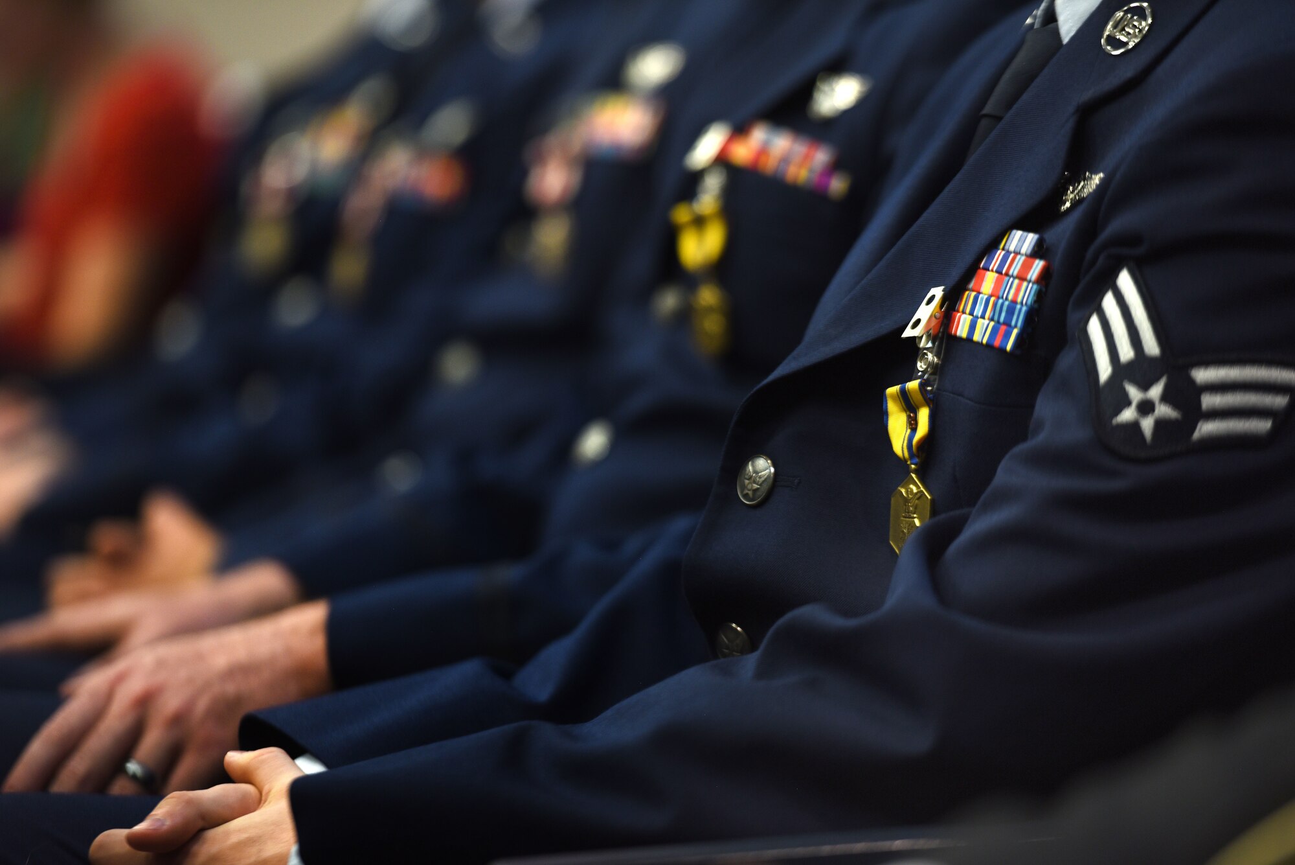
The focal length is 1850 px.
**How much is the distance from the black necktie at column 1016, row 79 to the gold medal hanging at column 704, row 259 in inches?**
10.3 inches

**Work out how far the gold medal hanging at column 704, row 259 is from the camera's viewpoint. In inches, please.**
44.5 inches

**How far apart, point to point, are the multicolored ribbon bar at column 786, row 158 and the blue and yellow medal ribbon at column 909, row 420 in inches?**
10.1 inches

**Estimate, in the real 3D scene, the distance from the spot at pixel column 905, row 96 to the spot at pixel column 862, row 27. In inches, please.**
3.7 inches

